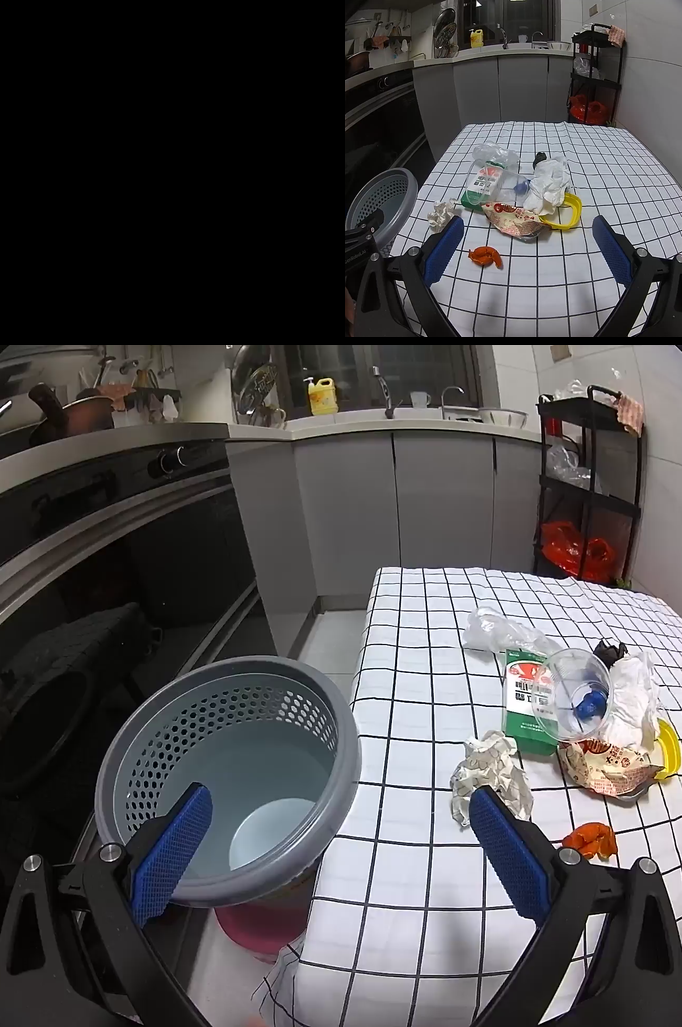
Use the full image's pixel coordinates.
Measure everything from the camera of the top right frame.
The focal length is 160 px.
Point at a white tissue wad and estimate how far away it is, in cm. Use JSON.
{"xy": [550, 181], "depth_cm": 26.6}
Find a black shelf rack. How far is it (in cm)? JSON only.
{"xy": [603, 83], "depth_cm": 67.3}
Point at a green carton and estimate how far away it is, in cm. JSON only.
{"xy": [478, 192], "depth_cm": 28.0}
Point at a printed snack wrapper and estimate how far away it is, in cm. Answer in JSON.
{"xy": [517, 220], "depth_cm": 25.1}
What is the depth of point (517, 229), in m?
0.24
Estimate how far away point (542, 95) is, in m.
1.07
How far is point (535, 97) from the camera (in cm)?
108.6
